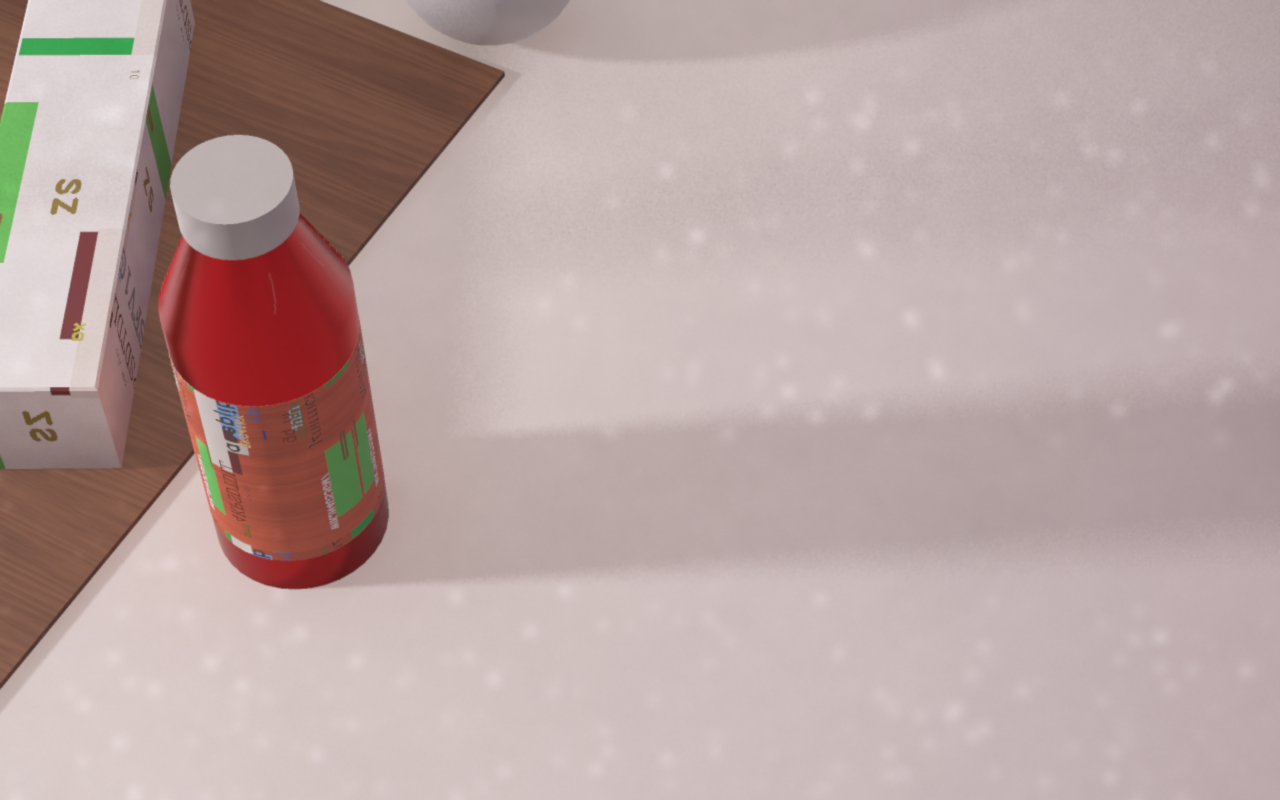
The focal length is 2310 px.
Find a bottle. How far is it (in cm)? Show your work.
Position in the image: (271, 370)
Edge pixels: (177, 385), (362, 338)
Size in the image = √((362 − 177)² + (385 − 338)²) = 191 px
Real size ≈ 5.0 cm
Distance from the camera = focal length × real size / size in the image = 2310 × 5.0 / 191 = 60.5 cm
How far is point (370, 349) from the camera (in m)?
0.72
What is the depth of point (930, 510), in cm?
68.1
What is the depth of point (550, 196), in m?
0.76
